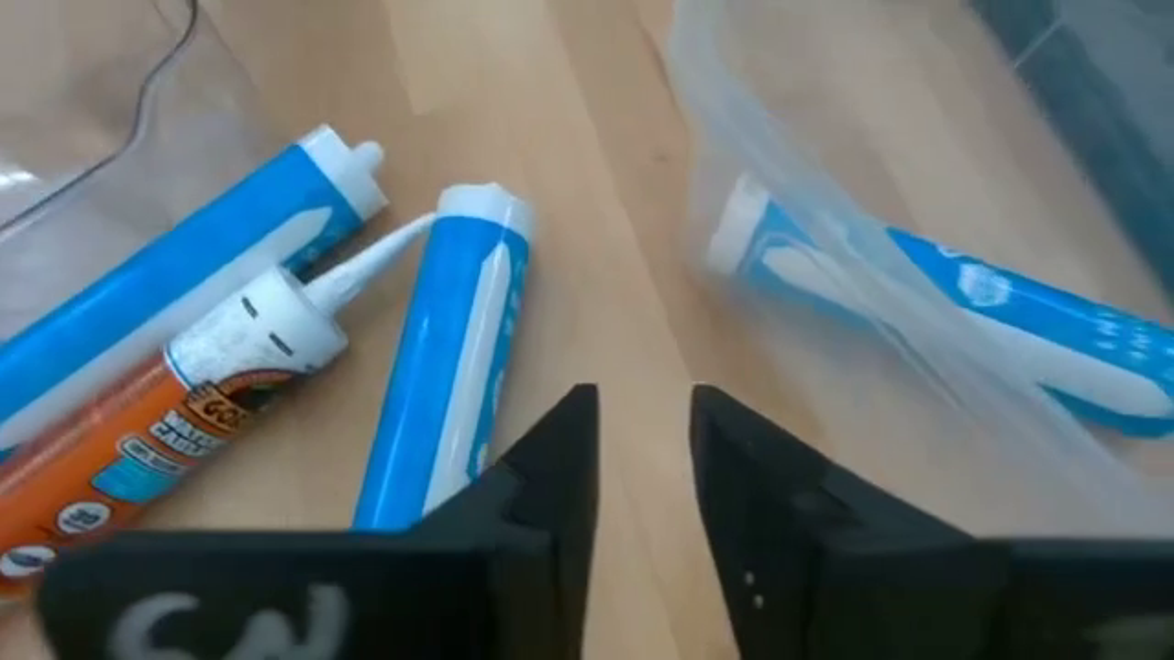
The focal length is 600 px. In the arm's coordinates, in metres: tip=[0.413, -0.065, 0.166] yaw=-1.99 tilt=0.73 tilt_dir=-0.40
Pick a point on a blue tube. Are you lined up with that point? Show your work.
Blue tube: at (433, 431)
Spot straight below the gripper: (616, 514)
Gap right in the image ≈ -0.078 m
Gap up in the image ≈ 0.031 m
Image right, in the arm's axes = (cos(yaw), sin(yaw)) = (cos(-1.99), sin(-1.99)) = (-0.407, -0.913)
Image up, in the arm's axes = (-sin(yaw), cos(yaw)) = (0.913, -0.407)
Move = gap right × image right + gap up × image up = -0.078 × (-0.407, -0.913) + 0.031 × (0.913, -0.407) = (0.060, 0.059) m
New position = tip + move = (0.413, -0.065) + (0.060, 0.059) = (0.473, -0.006) m
Distance to move = √(0.060² + 0.059²) = 0.084 m
Lined up (within 0.02 m)? 0.084 ≥ 0.02, so no
